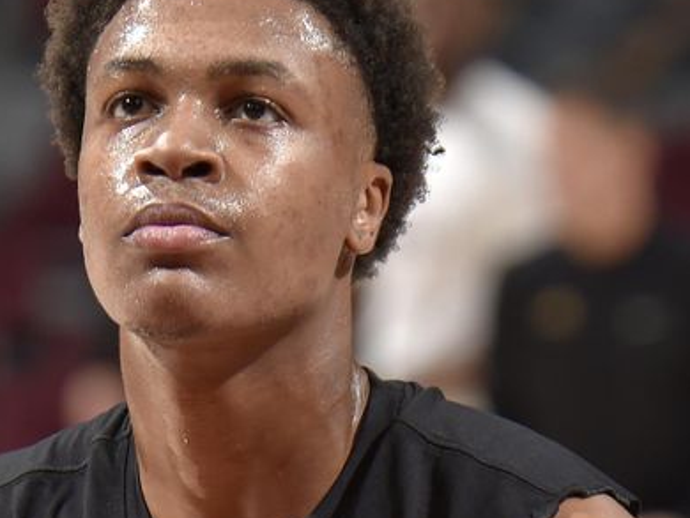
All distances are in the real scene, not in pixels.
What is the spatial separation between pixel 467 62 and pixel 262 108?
5487mm

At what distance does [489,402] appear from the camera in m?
9.57

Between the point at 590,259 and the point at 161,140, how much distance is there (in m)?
5.36

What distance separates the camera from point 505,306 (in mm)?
9554

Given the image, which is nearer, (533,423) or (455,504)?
(455,504)

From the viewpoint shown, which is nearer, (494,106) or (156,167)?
(156,167)

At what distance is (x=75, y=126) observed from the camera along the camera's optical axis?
4883 mm

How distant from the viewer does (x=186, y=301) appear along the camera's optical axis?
13.7 ft

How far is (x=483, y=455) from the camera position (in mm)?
4378

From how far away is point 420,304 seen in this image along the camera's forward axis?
375 inches

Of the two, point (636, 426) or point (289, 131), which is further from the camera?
point (636, 426)

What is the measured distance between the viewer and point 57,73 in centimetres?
487

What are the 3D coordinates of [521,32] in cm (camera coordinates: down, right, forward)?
(-103, 80, 1934)

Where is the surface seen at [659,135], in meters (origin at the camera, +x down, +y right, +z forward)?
(-0.52, 1.32, 17.84)

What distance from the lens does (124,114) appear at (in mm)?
4440

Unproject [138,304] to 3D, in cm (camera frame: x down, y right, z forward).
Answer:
(5, -20, 420)

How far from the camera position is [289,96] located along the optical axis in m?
4.33

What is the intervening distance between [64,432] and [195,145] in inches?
34.4

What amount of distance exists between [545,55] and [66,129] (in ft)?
46.1

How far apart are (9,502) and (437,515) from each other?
0.65 meters

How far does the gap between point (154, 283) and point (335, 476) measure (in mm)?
450
